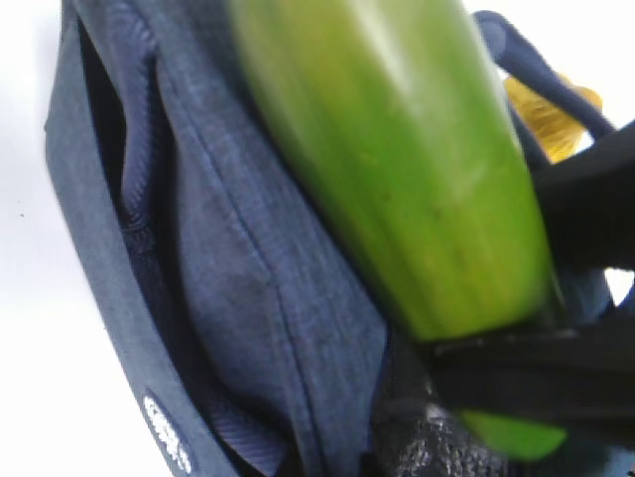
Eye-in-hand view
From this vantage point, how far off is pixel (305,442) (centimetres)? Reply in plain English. Pixel (305,442) has a depth from the camera of 10.5 cm.
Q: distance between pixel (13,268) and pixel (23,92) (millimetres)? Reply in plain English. The vector from pixel (13,268) to pixel (23,92) has a length of 98 mm.
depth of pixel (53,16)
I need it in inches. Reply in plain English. The distance between the lens and pixel (53,16) is 11.0 in.
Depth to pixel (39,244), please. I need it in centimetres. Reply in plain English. The estimated depth of pixel (39,244) from the camera is 27.6 cm.
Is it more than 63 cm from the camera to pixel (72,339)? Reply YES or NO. NO.
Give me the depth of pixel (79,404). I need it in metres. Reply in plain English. Along the camera's viewing axis, pixel (79,404) is 0.276 m out.
